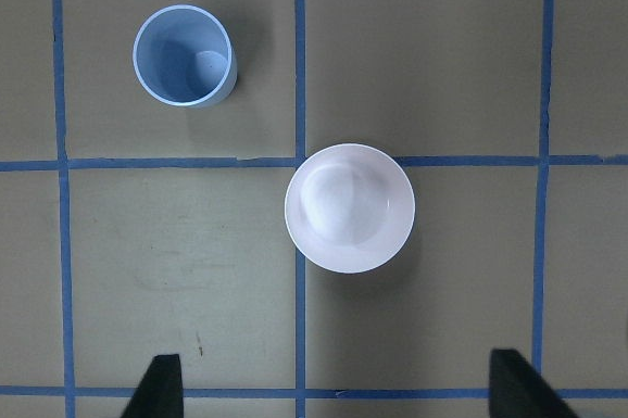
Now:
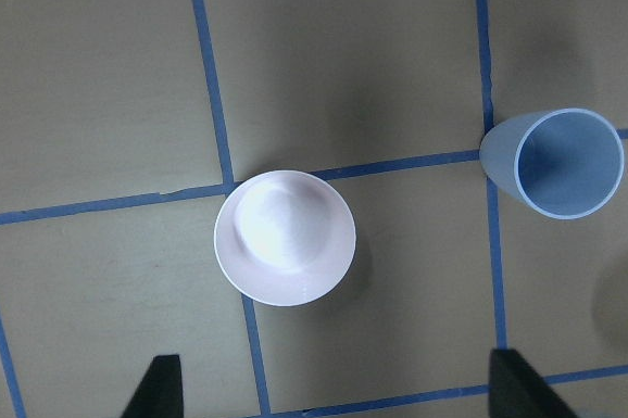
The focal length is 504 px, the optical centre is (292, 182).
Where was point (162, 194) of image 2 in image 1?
[239, 160]
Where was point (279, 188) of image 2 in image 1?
[345, 167]
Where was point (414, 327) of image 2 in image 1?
[454, 320]
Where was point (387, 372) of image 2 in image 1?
[423, 363]
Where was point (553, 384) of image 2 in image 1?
[584, 399]
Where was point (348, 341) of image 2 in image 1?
[389, 325]
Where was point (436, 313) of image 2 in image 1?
[477, 309]
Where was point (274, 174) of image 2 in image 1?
[346, 149]
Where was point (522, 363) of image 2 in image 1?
on the gripper
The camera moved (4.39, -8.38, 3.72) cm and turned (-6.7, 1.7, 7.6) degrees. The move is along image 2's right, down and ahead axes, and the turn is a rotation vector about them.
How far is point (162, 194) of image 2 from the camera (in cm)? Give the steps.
Match in image 1: (239, 160)
Lens distortion: small
With the camera's turn undone = (239, 160) rotated by (6.7, -1.7, -7.6) degrees = (217, 109)
Parallax in y = 109 − 194 = -85 px
Pixels from centre = 109 − 182 = -73 px
Depth = (focal length × move down − pixels from centre × move ahead) ÷ parallax = (504 × (-8.38) − (-73) × 3.72) ÷ (-85) = (-4223.52 − (-271.56)) ÷ (-85) = -3951.96 ÷ (-85) = 46.5 cm
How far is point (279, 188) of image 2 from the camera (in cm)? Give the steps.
Match in image 1: (345, 167)
Lens distortion: small
With the camera's turn undone = (345, 167) rotated by (6.7, -1.7, -7.6) degrees = (324, 102)
Parallax in y = 102 − 188 = -86 px
Pixels from centre = 102 − 182 = -80 px
Depth = (focal length × move down − pixels from centre × move ahead) ÷ parallax = (504 × (-8.38) − (-80) × 3.72) ÷ (-86) = (-4223.52 − (-297.6)) ÷ (-86) = -3925.92 ÷ (-86) = 45.7 cm
